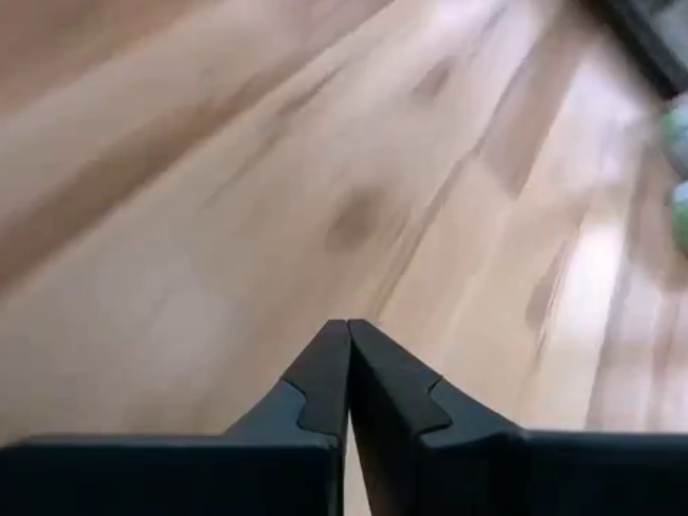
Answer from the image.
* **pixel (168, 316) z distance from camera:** 14.3 cm
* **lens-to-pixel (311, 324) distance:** 17.1 cm
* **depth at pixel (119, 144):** 15.3 cm
